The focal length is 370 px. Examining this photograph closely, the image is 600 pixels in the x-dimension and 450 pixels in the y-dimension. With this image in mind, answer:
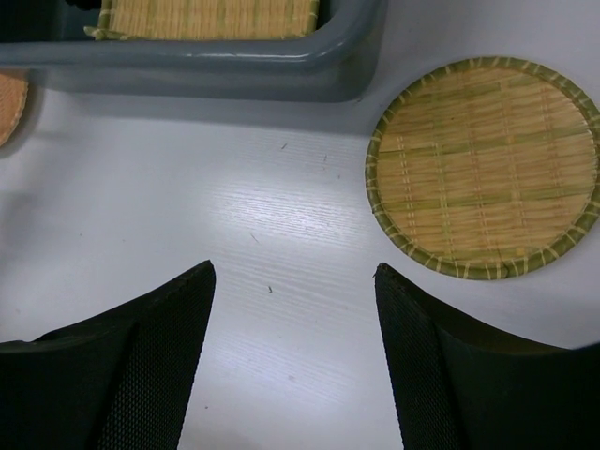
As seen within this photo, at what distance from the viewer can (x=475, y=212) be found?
29.7 cm

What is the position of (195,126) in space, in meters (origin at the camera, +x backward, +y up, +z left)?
(-0.411, 0.108, 0.126)

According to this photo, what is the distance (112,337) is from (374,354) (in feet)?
0.942

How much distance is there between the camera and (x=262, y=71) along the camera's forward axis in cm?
22.8

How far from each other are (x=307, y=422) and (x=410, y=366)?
11.38 inches

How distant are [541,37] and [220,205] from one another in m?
0.328

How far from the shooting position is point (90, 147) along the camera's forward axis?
466 millimetres

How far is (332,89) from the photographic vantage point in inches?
12.15

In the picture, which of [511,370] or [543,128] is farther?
[543,128]

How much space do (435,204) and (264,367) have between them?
225mm

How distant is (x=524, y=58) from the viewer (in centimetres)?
30.0

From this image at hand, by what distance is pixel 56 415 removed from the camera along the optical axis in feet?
0.202

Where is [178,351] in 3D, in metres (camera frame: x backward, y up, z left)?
(-0.111, -0.039, 0.039)

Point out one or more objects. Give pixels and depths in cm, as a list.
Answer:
- round woven mat (483, 169): 29.9 cm

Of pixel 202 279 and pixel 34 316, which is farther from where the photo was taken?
pixel 34 316

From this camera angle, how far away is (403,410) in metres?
0.105

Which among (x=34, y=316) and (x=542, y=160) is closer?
(x=542, y=160)

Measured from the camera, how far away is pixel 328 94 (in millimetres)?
322
